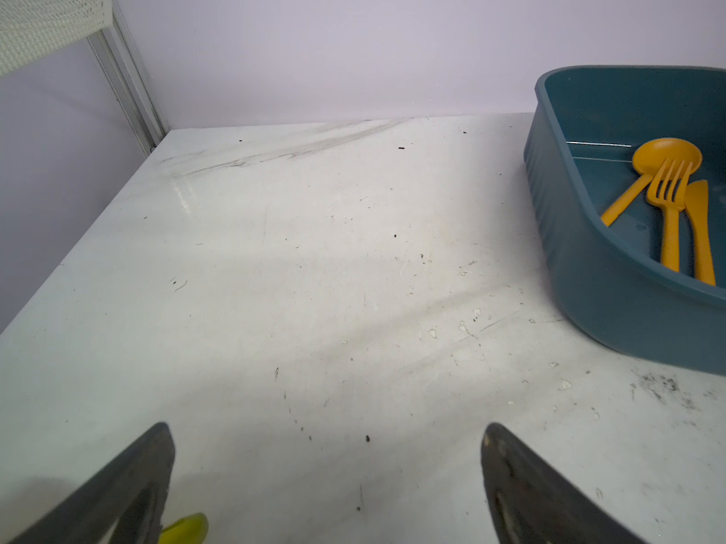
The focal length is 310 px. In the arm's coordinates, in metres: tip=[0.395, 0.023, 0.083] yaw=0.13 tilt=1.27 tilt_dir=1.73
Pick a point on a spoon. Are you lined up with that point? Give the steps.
Spoon: pixel (666, 155)
Going straight down, the gripper lands at: (340, 496)
Offset right in the picture: about 0.287 m
Offset up in the picture: about 0.213 m
Picture right, in the arm's axes = (cos(yaw), sin(yaw)) = (cos(0.13), sin(0.13)) = (0.992, 0.130)
Picture up, in the arm's axes = (-sin(yaw), cos(yaw)) = (-0.130, 0.992)
Move = offset right * picture right + offset up * picture up = 0.287 * (0.992, 0.130) + 0.213 * (-0.130, 0.992) = (0.257, 0.249) m
Target = tip + move = (0.395, 0.023) + (0.257, 0.249) = (0.652, 0.272) m
Distance to move = sqrt(0.257^2 + 0.249^2) = 0.358 m
Lined up (within 0.02 m)? 0.358 >= 0.02, so no
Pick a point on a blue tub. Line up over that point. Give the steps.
Blue tub: pixel (609, 302)
Going straight down, the gripper lands at: (340, 496)
Offset right in the picture: about 0.136 m
Offset up in the picture: about 0.062 m
Picture right, in the arm's axes = (cos(yaw), sin(yaw)) = (cos(0.13), sin(0.13)) = (0.992, 0.130)
Picture up, in the arm's axes = (-sin(yaw), cos(yaw)) = (-0.130, 0.992)
Move = offset right * picture right + offset up * picture up = 0.136 * (0.992, 0.130) + 0.062 * (-0.130, 0.992) = (0.127, 0.079) m
Target = tip + move = (0.395, 0.023) + (0.127, 0.079) = (0.522, 0.102) m
Distance to move = sqrt(0.127^2 + 0.079^2) = 0.150 m
Lined up before moving (within 0.02 m)? 0.150 >= 0.02, so no
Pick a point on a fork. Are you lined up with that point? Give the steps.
Fork: pixel (670, 197)
Going straight down, the gripper lands at: (340, 496)
Offset right in the picture: about 0.268 m
Offset up in the picture: about 0.173 m
Picture right, in the arm's axes = (cos(yaw), sin(yaw)) = (cos(0.13), sin(0.13)) = (0.992, 0.130)
Picture up, in the arm's axes = (-sin(yaw), cos(yaw)) = (-0.130, 0.992)
Move = offset right * picture right + offset up * picture up = 0.268 * (0.992, 0.130) + 0.173 * (-0.130, 0.992) = (0.243, 0.206) m
Target = tip + move = (0.395, 0.023) + (0.243, 0.206) = (0.638, 0.229) m
Distance to move = sqrt(0.243^2 + 0.206^2) = 0.319 m
Lined up (within 0.02 m)? 0.319 >= 0.02, so no
